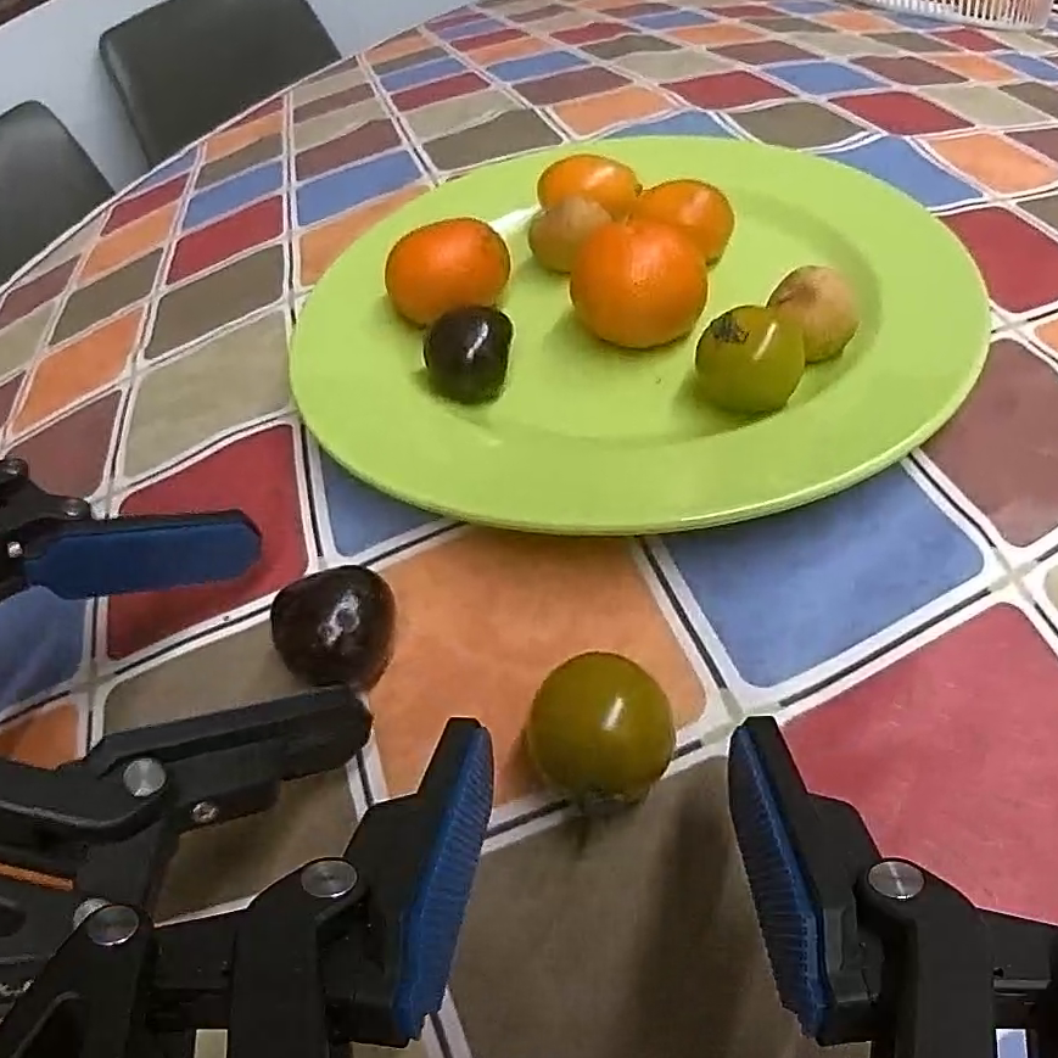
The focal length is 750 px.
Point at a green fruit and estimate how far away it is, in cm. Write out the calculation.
Location: (600, 728)
Edges: (538, 688), (662, 775)
Span in the image = sqrt((662 - 538)**2 + (775 - 688)**2) = 151 px
True span ~ 2.7 cm
Distance = focal length * true span / span in the image = 750 * 2.7 / 151 = 13.4 cm
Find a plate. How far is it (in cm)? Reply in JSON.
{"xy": [893, 415], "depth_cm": 17.1}
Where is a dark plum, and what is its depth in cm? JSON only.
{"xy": [332, 625], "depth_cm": 14.7}
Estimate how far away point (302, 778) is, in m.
0.15
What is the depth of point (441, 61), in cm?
53.2
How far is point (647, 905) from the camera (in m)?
0.12
